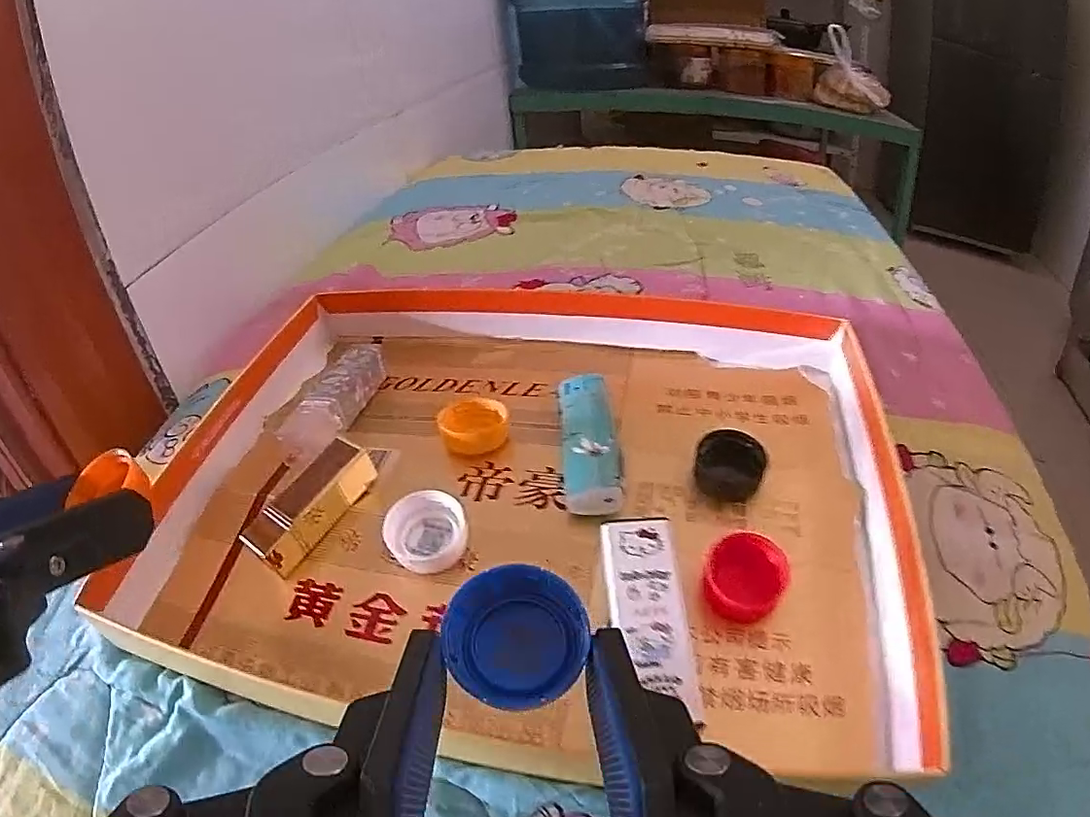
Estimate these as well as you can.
Input: Using the usual image convention with the origin at the top-left corner, which has a smaller row index: the black cap at pixel [732, 459] or the blue bottle cap at pixel [516, 627]?
Output: the black cap
Input: If I'm looking into the lens and want the black cap at pixel [732, 459] moved next to the blue bottle cap at pixel [516, 627], do I move it to my right or left?
Output: right
Input: With two side-by-side cameras at this spot, which would have the bigger pixel offset between views: the blue bottle cap at pixel [516, 627] or the black cap at pixel [732, 459]?
Output: the blue bottle cap
Input: Splitting the picture with one vertical line so the blue bottle cap at pixel [516, 627] and the black cap at pixel [732, 459] land on different sides, which side gets the blue bottle cap at pixel [516, 627]: left or right?
Output: left
